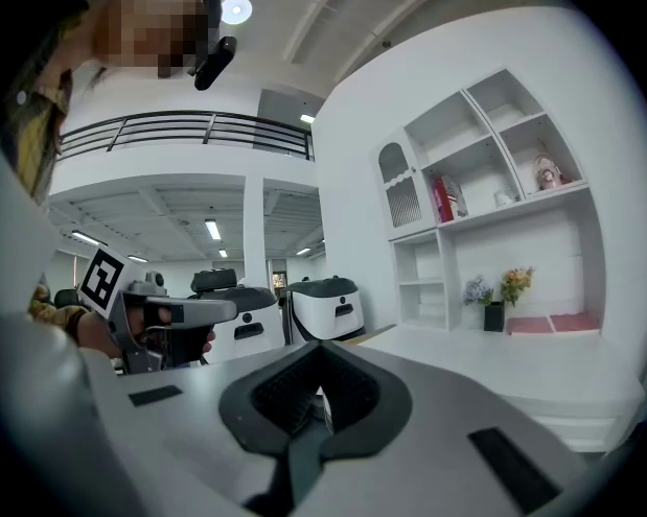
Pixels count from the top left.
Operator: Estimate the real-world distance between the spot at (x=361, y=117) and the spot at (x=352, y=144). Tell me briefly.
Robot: 1.0 feet
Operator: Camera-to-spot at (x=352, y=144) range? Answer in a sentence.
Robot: I'd say 4.7 feet.
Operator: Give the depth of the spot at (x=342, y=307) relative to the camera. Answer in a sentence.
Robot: It's roughly 3.5 feet from the lens.
